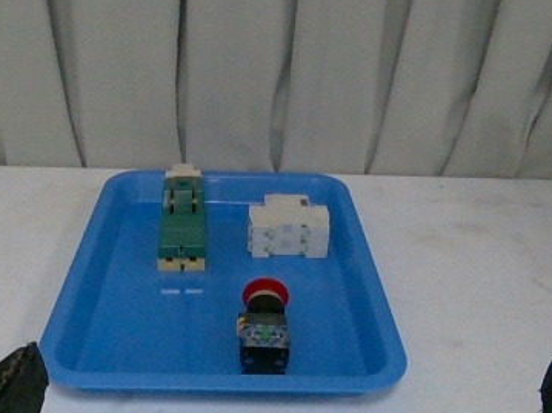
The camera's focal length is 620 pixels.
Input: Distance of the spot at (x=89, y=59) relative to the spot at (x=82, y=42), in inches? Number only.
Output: 0.8
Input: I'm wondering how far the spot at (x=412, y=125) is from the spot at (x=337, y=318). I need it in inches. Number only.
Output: 11.6
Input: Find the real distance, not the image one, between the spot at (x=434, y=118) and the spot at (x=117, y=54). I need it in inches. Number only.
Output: 14.1
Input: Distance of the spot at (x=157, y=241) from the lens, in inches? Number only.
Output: 21.5
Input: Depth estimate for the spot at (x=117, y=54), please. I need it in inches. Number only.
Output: 25.3
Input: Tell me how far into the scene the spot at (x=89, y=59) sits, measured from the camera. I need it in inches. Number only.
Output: 25.3
